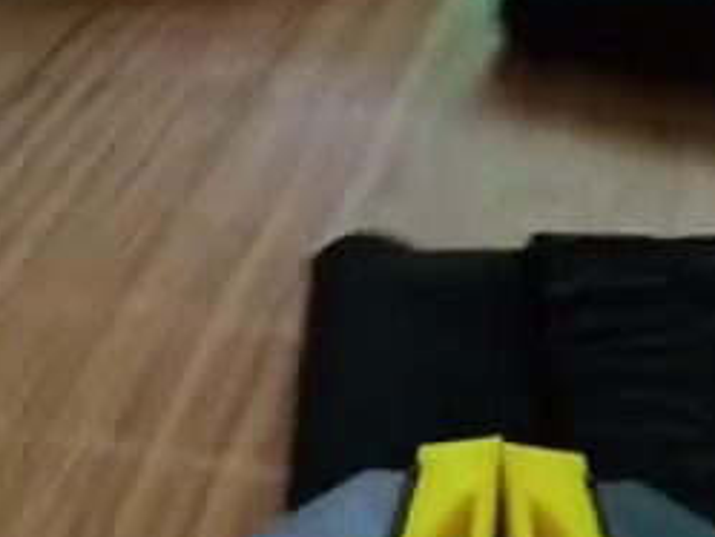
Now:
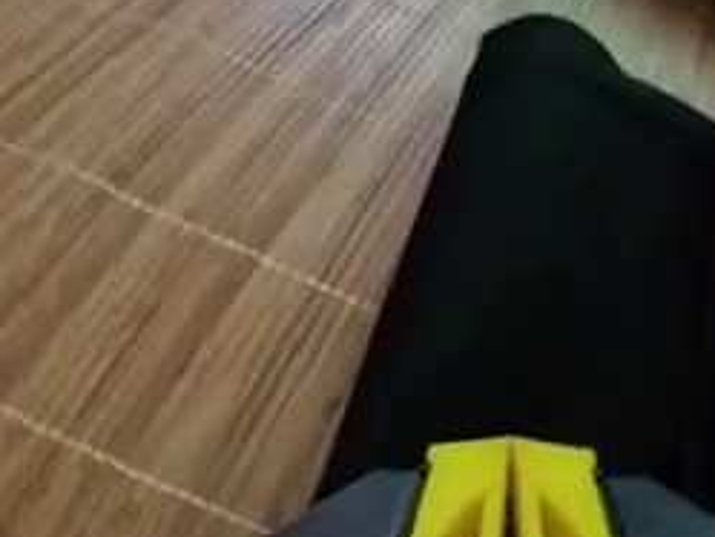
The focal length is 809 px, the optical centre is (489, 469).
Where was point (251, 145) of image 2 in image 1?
[207, 378]
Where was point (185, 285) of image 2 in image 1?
[179, 498]
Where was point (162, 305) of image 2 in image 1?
[167, 516]
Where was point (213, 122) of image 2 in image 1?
[178, 369]
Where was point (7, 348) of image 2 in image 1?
out of view
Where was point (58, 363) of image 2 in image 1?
out of view
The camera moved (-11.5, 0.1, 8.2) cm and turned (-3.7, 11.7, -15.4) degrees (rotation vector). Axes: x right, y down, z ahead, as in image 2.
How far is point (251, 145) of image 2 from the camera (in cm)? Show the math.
In image 1: (207, 378)
Lens distortion: too large to triangulate
Depth ≈ 28.5 cm
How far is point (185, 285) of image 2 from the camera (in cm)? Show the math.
In image 1: (179, 498)
Lens distortion: too large to triangulate
Depth ≈ 25.0 cm
